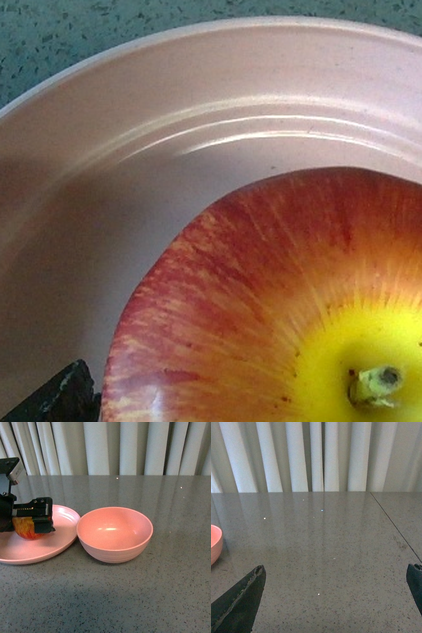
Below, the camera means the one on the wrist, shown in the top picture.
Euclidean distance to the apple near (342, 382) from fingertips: 0.03 m
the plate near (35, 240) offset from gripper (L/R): 0.06 m to the left
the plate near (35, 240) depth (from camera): 0.12 m
